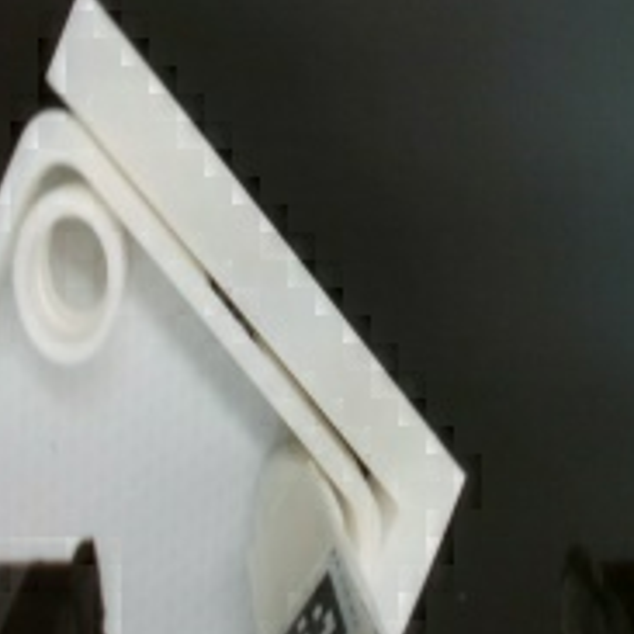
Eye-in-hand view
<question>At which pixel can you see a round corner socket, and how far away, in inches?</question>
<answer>74,265, 8 inches</answer>
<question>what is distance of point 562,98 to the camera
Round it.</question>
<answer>Roughly 10 inches.</answer>
